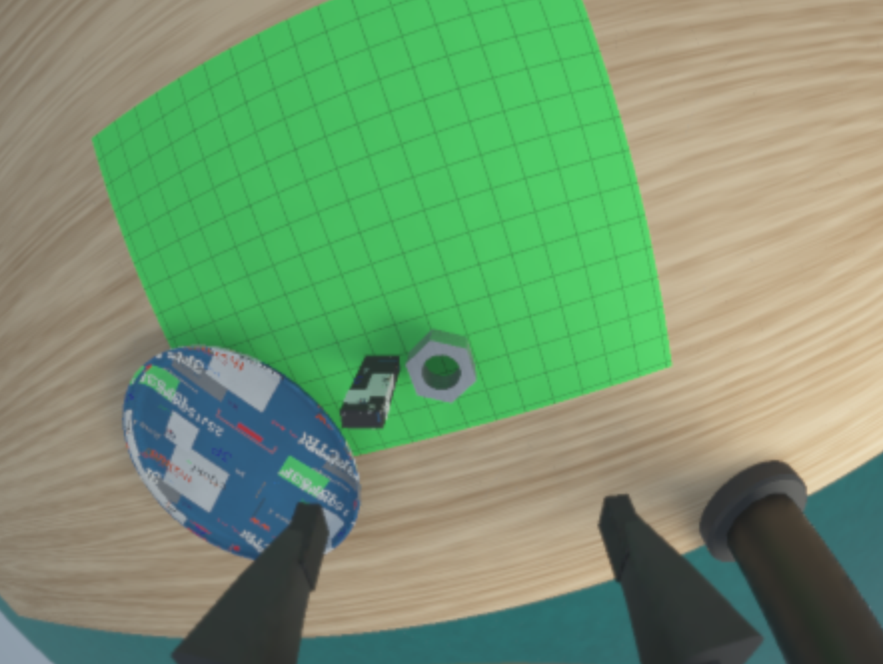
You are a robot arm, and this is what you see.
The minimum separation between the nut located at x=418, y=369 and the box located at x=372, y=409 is 0.6 cm.
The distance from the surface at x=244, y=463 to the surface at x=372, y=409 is 14.4 cm.
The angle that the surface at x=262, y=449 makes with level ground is 0 deg.
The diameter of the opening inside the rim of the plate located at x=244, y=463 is 17.3 cm.
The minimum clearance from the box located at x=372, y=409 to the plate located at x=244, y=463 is 3.2 cm.
